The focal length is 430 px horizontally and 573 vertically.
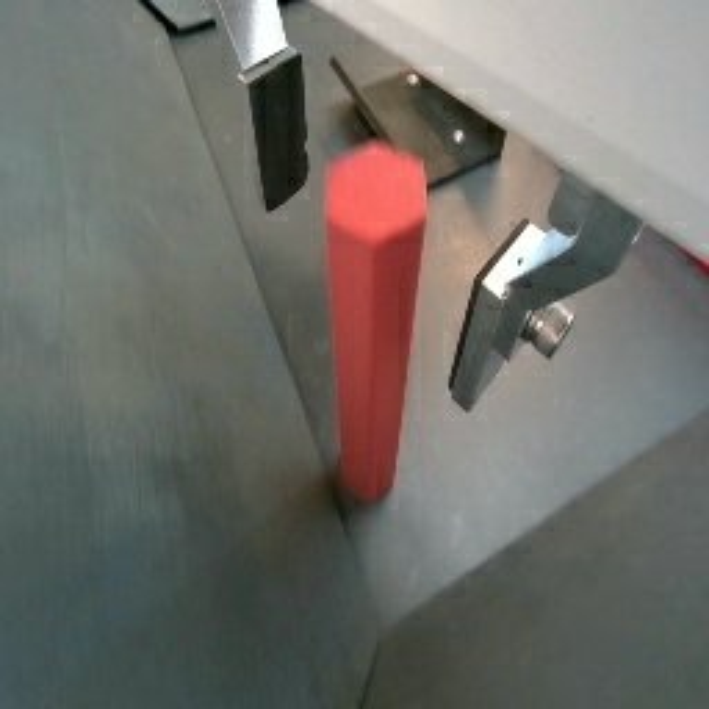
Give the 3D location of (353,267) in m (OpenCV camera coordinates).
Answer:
(0.002, -0.019, 0.127)

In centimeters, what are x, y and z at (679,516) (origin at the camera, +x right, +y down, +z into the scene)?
(14.8, 5.4, 19.0)

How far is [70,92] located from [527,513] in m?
0.338

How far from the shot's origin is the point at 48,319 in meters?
0.175

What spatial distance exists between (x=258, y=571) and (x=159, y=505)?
0.146ft

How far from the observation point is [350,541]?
23.0 cm

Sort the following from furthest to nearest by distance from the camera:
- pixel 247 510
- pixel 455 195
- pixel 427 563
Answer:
pixel 455 195
pixel 427 563
pixel 247 510

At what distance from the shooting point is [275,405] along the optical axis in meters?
0.240

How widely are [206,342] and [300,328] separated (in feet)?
0.256

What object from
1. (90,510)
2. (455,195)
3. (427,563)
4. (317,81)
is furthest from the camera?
(317,81)

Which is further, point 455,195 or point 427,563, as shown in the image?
point 455,195

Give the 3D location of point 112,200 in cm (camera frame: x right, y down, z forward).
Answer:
(-13.3, -6.5, 24.3)

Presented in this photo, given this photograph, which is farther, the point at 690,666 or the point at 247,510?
the point at 247,510

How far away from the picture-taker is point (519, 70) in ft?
0.218

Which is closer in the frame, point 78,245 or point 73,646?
point 73,646

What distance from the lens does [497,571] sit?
0.680 ft

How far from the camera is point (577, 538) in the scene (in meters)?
0.204

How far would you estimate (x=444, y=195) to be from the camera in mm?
348

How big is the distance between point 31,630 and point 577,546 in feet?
0.692

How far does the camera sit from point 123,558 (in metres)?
0.145

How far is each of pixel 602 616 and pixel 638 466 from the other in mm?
98

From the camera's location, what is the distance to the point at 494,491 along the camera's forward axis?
24.0cm

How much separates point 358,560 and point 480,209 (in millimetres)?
225
